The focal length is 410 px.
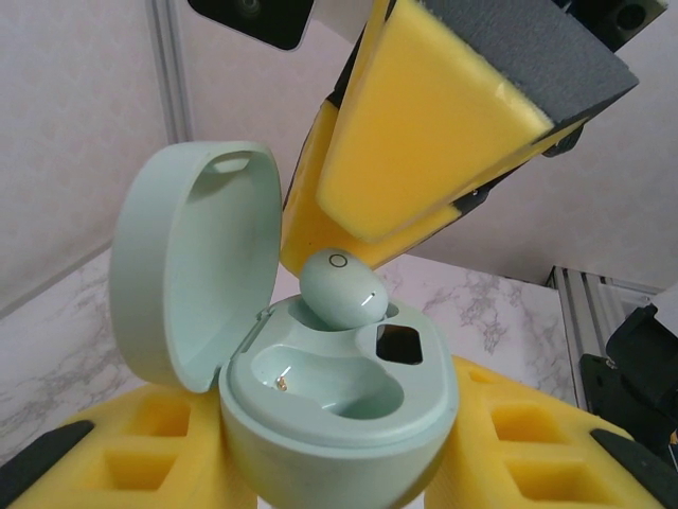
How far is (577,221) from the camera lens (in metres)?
0.659

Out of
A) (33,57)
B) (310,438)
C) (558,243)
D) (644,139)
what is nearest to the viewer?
(310,438)

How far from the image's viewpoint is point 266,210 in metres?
0.098

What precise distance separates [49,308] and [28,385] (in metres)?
0.131

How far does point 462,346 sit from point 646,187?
36.9 centimetres

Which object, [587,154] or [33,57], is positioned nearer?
[33,57]

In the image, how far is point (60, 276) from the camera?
24.34 inches

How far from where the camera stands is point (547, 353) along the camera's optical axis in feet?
1.763

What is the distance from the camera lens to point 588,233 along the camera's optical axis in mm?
664

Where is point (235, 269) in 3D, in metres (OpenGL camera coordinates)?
(-0.022, -0.004, -0.091)

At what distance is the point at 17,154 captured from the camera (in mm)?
530

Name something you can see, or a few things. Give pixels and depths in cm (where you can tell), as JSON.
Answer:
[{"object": "mint bud", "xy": [341, 288], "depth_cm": 8.4}, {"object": "lid", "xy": [191, 265], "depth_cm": 7.2}, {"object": "mint case", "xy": [344, 408]}]

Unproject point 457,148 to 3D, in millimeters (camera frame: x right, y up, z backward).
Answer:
(20, 18, -70)

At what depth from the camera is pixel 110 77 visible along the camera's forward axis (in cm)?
63.6

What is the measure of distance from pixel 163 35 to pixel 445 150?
785mm

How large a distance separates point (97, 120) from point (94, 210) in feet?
0.470

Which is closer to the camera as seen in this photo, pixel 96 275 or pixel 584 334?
pixel 584 334

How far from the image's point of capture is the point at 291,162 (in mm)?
774
